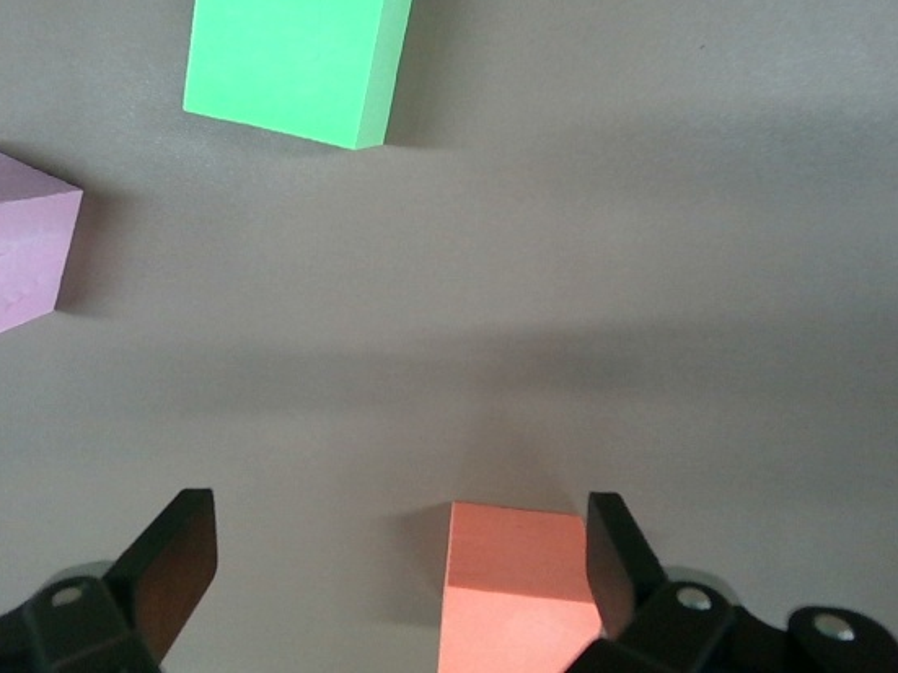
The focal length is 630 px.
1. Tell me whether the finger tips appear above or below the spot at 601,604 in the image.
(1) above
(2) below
(1) above
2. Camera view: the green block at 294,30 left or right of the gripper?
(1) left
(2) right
(1) left
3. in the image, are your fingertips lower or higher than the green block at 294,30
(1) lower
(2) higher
(1) lower
